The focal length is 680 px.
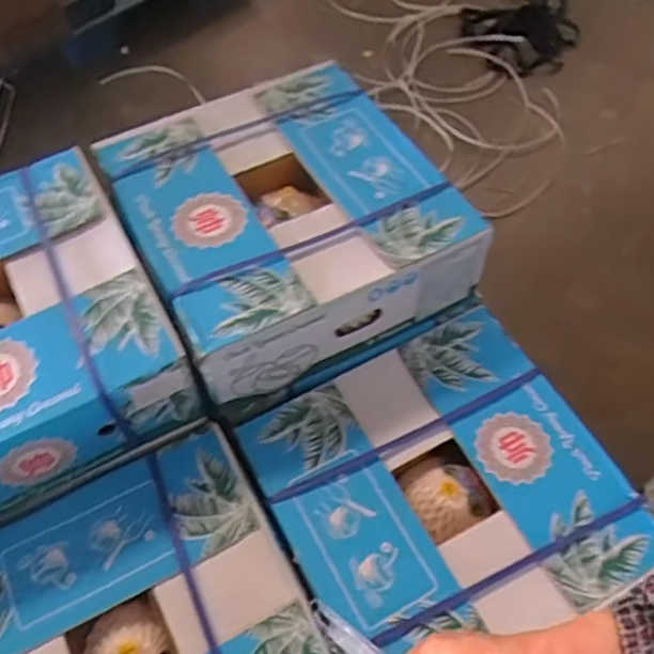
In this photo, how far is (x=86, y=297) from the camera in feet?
2.966

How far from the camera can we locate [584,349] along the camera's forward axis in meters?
1.666

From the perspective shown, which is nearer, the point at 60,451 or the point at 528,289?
the point at 60,451

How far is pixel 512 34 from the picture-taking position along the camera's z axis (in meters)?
1.901

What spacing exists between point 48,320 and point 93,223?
15.9 centimetres

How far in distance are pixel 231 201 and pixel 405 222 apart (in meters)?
0.252

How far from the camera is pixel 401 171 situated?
1.002 metres

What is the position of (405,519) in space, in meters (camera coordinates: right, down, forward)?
(0.105, 0.257, 0.911)

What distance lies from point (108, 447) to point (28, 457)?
105 millimetres

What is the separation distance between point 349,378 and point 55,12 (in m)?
1.352

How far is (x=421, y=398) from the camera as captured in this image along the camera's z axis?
1.020 m

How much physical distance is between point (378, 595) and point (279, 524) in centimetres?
15.8

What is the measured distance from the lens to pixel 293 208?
100.7cm

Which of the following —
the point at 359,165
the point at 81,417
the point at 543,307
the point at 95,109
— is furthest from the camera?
the point at 95,109

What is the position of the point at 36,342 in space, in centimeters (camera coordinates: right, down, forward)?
(-36.9, 2.0, 87.0)

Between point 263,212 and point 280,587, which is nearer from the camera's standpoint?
point 280,587

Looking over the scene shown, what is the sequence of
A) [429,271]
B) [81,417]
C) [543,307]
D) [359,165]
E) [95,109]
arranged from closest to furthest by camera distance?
[81,417] → [429,271] → [359,165] → [543,307] → [95,109]

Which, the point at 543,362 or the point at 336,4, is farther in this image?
the point at 336,4

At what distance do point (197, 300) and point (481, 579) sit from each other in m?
0.506

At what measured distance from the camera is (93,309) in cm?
89.2

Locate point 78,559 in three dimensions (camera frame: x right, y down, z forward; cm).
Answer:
(-32.5, 30.4, 89.5)

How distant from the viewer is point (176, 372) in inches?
34.11

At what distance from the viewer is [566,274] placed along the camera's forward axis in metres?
1.762
